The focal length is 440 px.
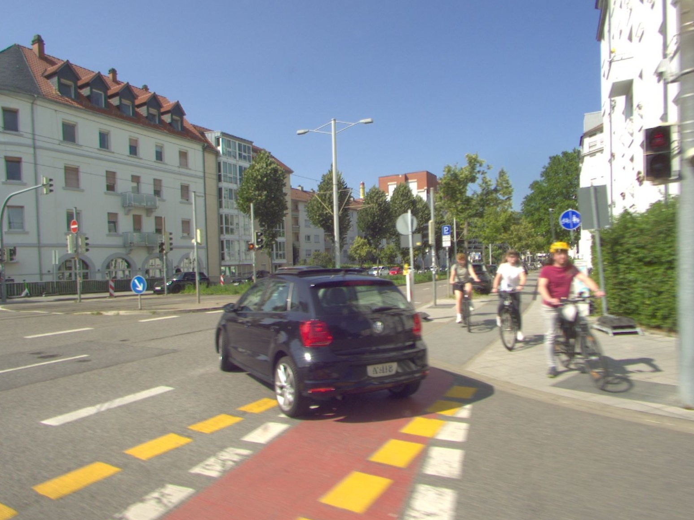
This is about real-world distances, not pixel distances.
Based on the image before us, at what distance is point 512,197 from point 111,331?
53.2 ft

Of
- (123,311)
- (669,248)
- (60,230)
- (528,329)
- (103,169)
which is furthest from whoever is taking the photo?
(103,169)

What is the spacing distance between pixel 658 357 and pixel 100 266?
127 feet

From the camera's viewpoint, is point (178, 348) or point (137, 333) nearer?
point (178, 348)

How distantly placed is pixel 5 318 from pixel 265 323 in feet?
37.8

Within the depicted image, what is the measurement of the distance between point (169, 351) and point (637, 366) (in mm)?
7560

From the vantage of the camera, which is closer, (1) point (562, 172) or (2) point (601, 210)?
(2) point (601, 210)

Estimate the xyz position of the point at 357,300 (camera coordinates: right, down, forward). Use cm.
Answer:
(14, 53, 596)

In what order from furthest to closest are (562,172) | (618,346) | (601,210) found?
1. (562,172)
2. (601,210)
3. (618,346)

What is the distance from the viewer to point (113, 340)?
29.7 ft

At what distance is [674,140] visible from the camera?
4.71m

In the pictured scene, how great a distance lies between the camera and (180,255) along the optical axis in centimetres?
4351

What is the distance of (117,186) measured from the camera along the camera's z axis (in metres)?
37.9

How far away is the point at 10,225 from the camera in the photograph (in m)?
31.2

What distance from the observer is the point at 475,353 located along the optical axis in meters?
7.92

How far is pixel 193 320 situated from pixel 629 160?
21.5 metres

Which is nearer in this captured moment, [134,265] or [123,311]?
[123,311]

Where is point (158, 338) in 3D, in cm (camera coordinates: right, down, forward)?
(-409, 164, 938)

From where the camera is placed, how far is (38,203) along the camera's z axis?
32.2m

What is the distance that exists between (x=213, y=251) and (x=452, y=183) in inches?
1306

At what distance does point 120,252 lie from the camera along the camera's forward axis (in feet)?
124

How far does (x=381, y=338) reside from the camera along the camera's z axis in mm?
4404

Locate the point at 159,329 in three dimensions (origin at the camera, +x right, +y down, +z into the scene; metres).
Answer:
(-4.70, 1.67, 10.85)
